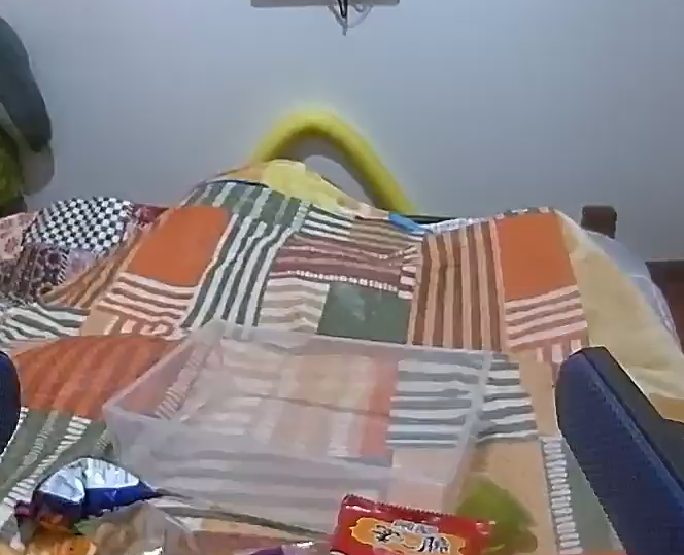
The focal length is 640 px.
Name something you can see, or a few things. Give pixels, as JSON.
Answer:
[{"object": "clear plastic bin", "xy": [305, 422]}]

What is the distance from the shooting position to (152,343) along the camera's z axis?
63.7cm

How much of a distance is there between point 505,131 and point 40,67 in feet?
4.781

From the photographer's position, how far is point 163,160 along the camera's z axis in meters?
1.891

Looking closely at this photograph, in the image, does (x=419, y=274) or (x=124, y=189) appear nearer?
(x=419, y=274)

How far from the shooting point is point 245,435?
529 mm

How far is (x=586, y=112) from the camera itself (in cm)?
170.9

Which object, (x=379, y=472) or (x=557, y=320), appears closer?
(x=379, y=472)

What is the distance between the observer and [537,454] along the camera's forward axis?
1.542 ft

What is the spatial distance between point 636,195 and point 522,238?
1.119 m

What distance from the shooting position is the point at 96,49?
69.09 inches

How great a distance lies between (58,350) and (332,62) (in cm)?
132.8

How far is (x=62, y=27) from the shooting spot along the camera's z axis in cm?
173.0

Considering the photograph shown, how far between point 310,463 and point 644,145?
1.700m

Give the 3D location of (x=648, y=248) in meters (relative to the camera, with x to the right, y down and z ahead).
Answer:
(0.985, -0.063, 1.881)

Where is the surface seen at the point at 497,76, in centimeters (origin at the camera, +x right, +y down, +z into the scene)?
(44.4, -55.1, 169.0)

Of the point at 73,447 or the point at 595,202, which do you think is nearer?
the point at 73,447

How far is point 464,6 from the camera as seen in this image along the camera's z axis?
1.612 m
